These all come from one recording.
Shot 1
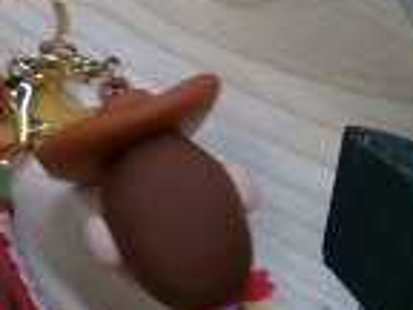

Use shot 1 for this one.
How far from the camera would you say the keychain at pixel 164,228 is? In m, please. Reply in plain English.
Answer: The keychain at pixel 164,228 has a depth from the camera of 0.117 m.
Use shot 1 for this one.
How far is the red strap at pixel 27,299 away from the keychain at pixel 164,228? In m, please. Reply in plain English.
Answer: The keychain at pixel 164,228 lies at a distance from the red strap at pixel 27,299 of about 0.030 m.
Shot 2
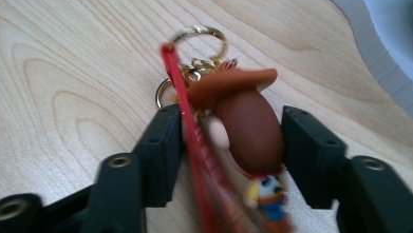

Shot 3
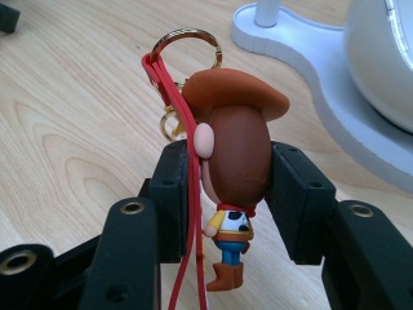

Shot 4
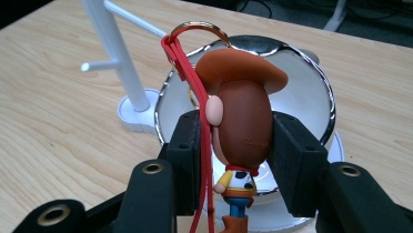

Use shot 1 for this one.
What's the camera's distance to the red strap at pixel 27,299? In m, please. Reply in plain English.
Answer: The distance between the lens and the red strap at pixel 27,299 is 0.116 m.
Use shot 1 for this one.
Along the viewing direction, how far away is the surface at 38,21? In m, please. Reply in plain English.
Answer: Relative to the camera, the surface at 38,21 sits at a depth of 0.167 m.
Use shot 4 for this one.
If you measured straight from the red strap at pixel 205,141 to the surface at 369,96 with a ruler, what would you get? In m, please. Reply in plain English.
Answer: The straight-line distance between the red strap at pixel 205,141 and the surface at 369,96 is 0.276 m.
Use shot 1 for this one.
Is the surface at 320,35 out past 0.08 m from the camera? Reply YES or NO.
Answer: YES
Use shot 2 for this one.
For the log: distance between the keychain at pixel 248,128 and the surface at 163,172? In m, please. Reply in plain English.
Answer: The real-world distance between the keychain at pixel 248,128 and the surface at 163,172 is approximately 0.034 m.
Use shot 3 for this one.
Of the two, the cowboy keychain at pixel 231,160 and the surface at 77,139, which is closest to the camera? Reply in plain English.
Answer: The cowboy keychain at pixel 231,160 and the surface at 77,139 differ in depth, and the closer of them is the cowboy keychain at pixel 231,160.
